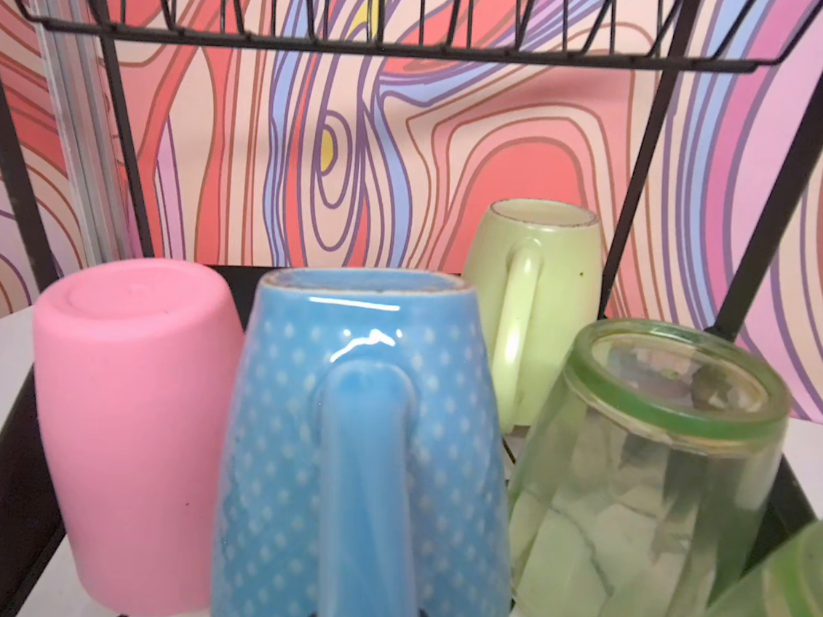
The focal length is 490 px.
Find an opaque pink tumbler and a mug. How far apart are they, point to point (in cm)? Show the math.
Opaque pink tumbler: at (137, 331), depth ~ 13.9 cm
Mug: at (535, 255), depth ~ 24.0 cm
Offset in the image plane ~ 15.5 cm
Depth offset = 24.0 - 13.9 = 10.1 cm
Distance = sqrt(offset in the image plane**2 + depth offset**2) = sqrt(15.5**2 + 10.1**2) = 18.5 cm
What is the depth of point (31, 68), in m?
0.47
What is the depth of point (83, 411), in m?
0.14
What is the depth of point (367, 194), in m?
0.44
